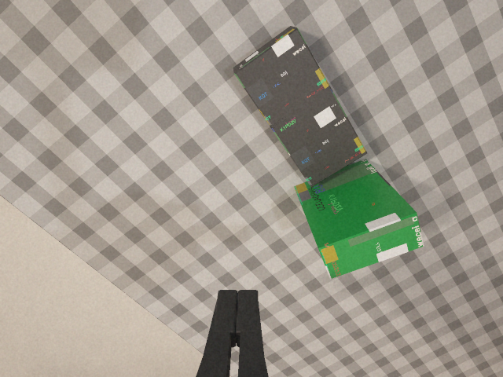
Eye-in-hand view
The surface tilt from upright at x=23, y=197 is 90°.
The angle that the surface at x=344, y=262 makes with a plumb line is 90°.
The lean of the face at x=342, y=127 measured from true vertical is 90°.
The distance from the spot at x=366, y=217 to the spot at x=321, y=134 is 59 millimeters.
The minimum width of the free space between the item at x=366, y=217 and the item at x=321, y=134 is 7 millimeters.
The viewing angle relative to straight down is 27°.
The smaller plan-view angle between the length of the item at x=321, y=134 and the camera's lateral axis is 56°.
